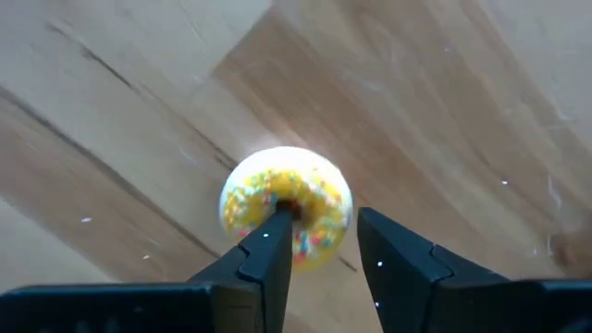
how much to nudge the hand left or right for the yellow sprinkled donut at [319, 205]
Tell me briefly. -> Roughly 4 millimetres to the left for the yellow sprinkled donut at [319, 205].
